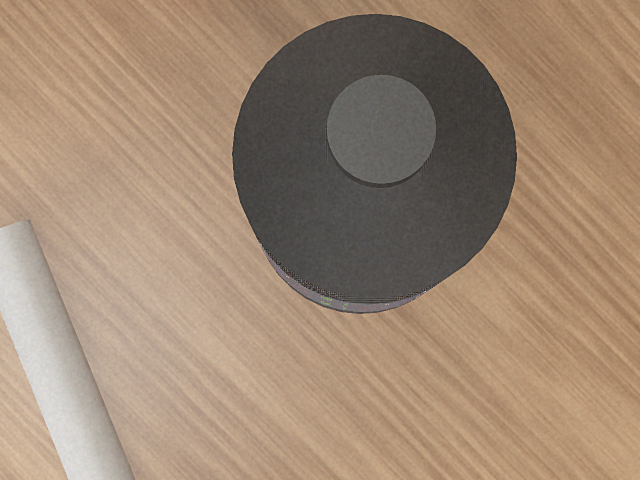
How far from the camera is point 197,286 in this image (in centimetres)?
93.0

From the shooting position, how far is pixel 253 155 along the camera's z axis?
2.254ft

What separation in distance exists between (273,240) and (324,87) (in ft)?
0.188

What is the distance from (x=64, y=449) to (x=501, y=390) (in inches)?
7.05

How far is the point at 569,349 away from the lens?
929mm

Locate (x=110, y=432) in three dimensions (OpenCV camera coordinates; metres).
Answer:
(-0.084, 0.077, 0.908)

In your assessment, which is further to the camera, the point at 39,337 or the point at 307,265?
the point at 39,337

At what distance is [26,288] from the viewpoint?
90.5 cm

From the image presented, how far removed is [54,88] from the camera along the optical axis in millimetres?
935

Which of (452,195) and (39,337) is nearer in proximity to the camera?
(452,195)

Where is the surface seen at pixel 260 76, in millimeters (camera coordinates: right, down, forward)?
(-18, -50, 699)

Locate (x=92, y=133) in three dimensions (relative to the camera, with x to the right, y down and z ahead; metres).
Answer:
(-0.094, -0.044, 0.934)

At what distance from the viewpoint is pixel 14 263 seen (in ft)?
2.971

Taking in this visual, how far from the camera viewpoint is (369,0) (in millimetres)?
937

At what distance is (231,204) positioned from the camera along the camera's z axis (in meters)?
0.932

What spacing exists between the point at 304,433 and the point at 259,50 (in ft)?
0.520

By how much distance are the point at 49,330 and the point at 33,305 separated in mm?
12

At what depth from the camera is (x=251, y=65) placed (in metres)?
0.935

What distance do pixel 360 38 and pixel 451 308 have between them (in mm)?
266

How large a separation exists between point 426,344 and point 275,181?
26.6 cm
